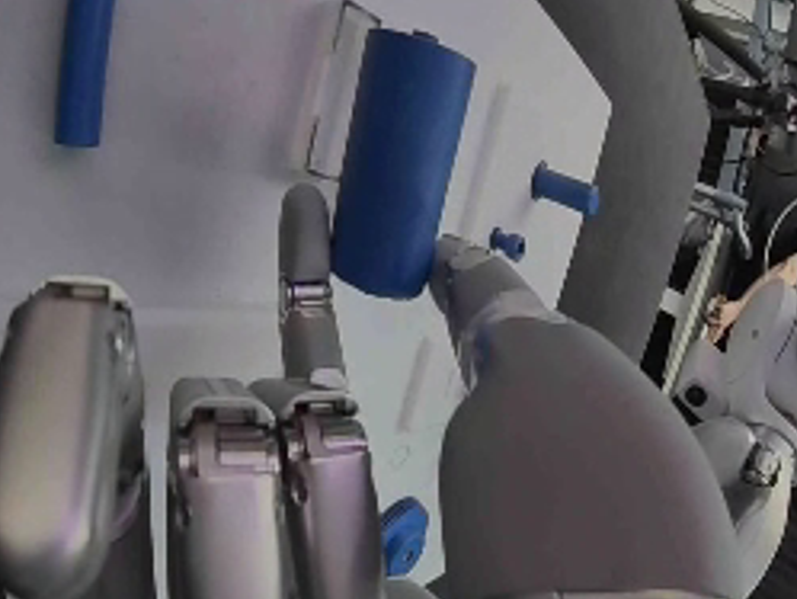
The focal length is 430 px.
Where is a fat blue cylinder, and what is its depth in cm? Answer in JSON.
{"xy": [411, 94], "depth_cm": 10.5}
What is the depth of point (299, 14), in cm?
14.2
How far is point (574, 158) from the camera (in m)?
0.296
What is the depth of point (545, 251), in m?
0.308
